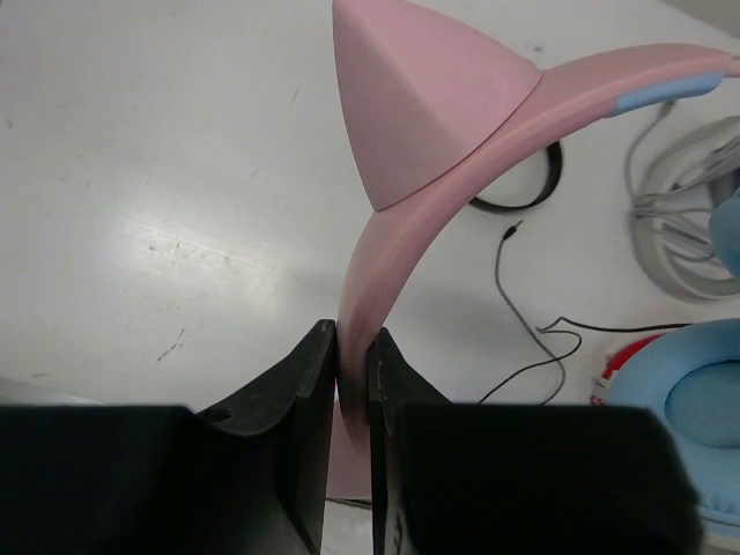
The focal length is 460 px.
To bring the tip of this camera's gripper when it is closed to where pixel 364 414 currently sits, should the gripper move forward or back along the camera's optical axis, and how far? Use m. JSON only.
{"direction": "back", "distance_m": 0.021}

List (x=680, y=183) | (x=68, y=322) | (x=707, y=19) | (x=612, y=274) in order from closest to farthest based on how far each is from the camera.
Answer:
(x=68, y=322), (x=680, y=183), (x=612, y=274), (x=707, y=19)

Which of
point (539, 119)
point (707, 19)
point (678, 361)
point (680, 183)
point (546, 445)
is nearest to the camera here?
point (546, 445)

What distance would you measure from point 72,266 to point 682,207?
74.1 cm

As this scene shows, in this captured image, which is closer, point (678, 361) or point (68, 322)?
point (678, 361)

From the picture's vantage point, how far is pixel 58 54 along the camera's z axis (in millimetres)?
461

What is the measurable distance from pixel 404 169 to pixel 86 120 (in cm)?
48.6

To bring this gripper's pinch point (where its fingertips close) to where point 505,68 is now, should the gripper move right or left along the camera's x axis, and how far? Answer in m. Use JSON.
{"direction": "right", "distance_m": 0.036}

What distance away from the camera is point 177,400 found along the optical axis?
0.46m

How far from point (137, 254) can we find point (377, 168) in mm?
426

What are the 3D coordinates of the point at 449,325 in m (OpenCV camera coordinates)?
(0.091, 0.051, 0.526)

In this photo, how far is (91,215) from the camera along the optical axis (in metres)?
0.46

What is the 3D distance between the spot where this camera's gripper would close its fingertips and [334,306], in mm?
353

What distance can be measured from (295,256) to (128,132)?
215 mm

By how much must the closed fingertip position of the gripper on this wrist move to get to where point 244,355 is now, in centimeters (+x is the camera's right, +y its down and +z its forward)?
(-12.6, 6.1, 32.9)

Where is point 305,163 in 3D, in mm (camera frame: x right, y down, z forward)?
(-72, -132, 506)

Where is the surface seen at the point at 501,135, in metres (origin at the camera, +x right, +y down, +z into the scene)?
(0.028, -0.031, 0.095)

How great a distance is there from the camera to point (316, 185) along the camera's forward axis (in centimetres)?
50.7

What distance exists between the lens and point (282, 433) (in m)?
0.07

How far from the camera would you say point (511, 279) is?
547mm

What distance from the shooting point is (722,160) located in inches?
20.27

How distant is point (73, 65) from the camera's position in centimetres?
46.3

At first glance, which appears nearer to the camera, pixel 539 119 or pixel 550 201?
pixel 539 119

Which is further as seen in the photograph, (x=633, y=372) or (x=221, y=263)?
(x=221, y=263)

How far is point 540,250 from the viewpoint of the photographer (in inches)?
21.95

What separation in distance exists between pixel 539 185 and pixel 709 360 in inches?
16.52

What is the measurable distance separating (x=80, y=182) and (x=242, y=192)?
0.525ft
